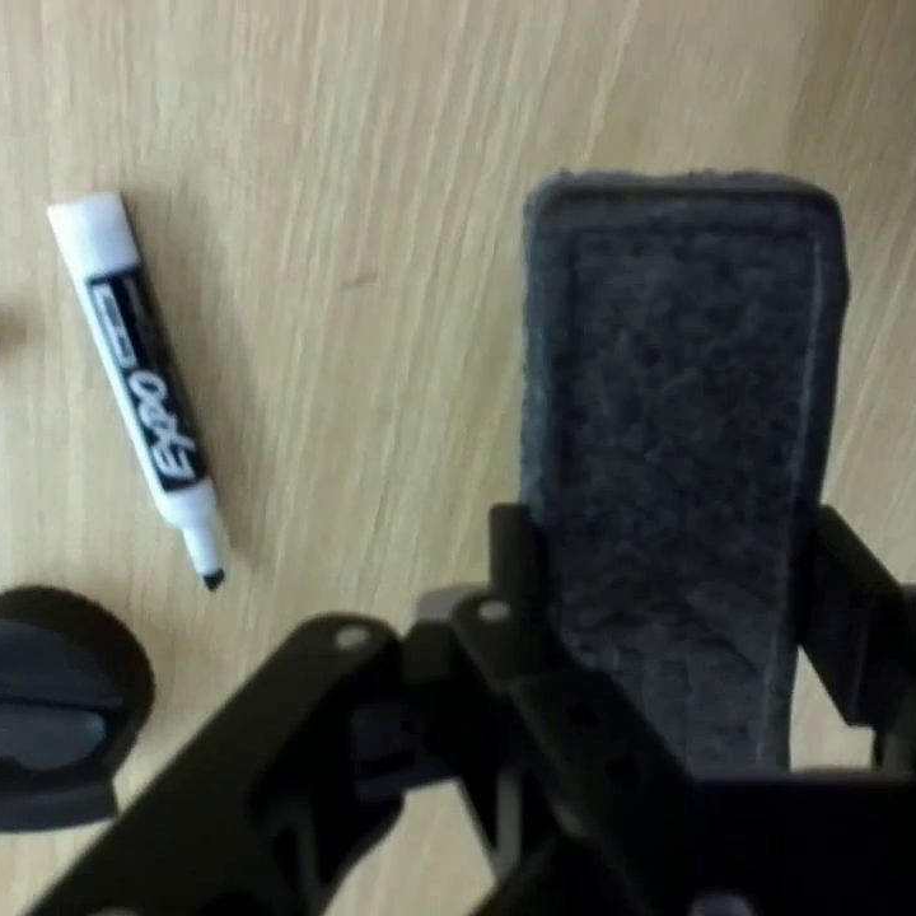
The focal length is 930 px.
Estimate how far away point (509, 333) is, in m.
0.255
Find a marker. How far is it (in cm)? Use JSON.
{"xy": [88, 220], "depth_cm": 24.0}
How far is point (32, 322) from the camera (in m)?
0.271
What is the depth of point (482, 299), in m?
0.252
